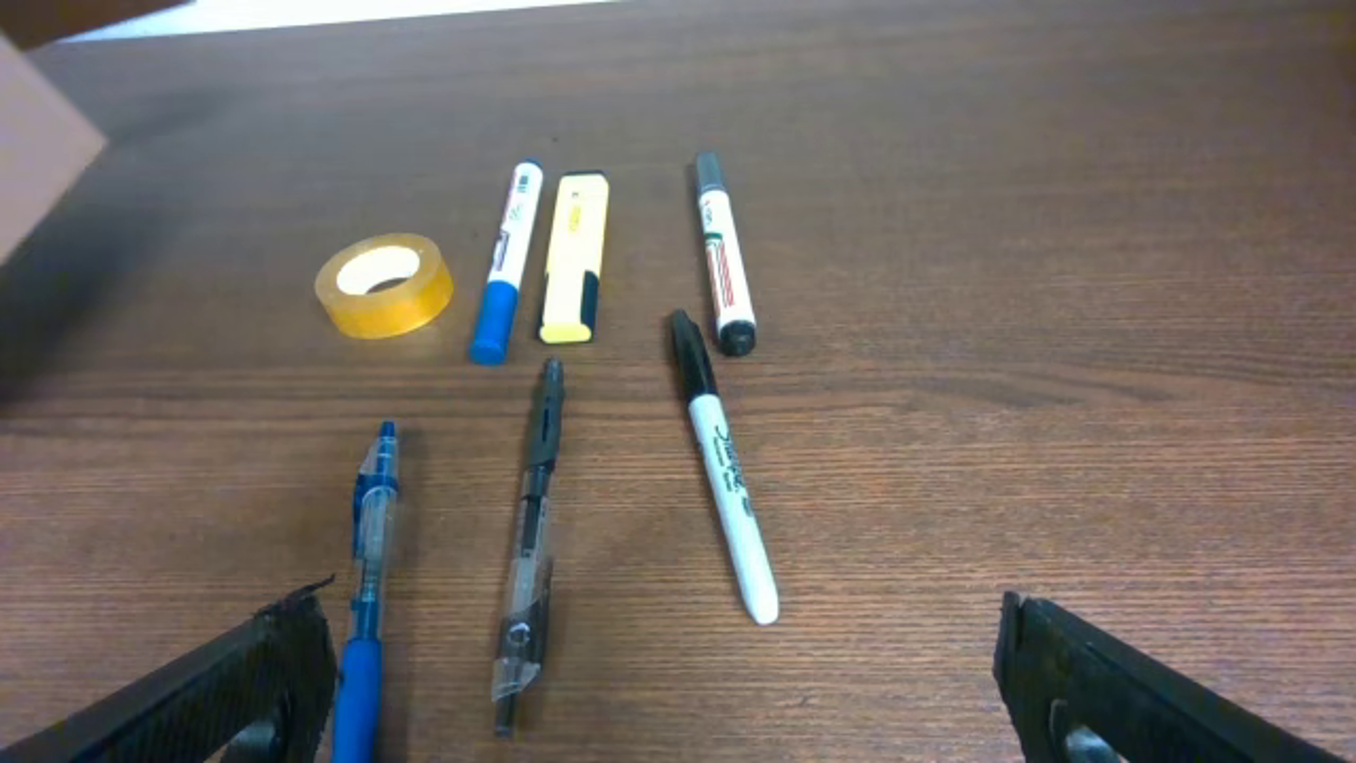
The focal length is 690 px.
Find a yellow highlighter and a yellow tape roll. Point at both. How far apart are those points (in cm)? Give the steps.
Yellow highlighter: pixel (581, 198), depth ≈ 34.6 cm
Yellow tape roll: pixel (384, 314), depth ≈ 30.3 cm
Offset in the image plane ≈ 10.3 cm
Depth offset = 34.6 - 30.3 = 4.3 cm
Straight-line distance = sqrt(offset in the image plane^2 + depth offset^2) = sqrt(10.3^2 + 4.3^2) = 11.2 cm
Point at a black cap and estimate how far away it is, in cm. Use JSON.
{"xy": [689, 348], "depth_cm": 28.2}
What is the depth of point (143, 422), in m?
0.287
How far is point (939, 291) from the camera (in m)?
0.307
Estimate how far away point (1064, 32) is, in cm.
46.3
